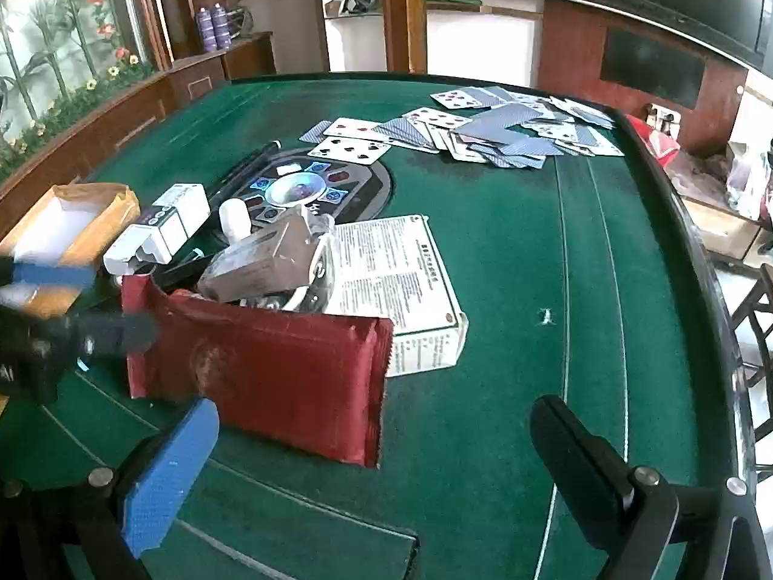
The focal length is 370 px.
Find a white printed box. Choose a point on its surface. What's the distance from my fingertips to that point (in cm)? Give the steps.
Where the fingertips would meet: pixel (377, 389), depth ~ 12.9 cm
White printed box: pixel (403, 276), depth ~ 22.5 cm
Forward = object depth - fingertip depth = 22.5 - 12.9 = 9.6 cm
Right of the fingertips ~ 1.6 cm
Down from the fingertips ~ -4.3 cm
Distance = sqrt(forward**2 + right**2 + down**2) = sqrt(9.6**2 + 1.6**2 + (-4.3)**2) = 10.6 cm
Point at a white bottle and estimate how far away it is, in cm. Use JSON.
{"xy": [236, 218], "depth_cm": 29.5}
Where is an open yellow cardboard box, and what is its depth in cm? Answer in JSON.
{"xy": [63, 227], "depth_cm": 37.5}
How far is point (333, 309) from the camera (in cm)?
21.2
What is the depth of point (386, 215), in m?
0.339
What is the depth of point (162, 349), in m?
0.205
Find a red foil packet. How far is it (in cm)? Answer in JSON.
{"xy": [269, 374], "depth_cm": 18.2}
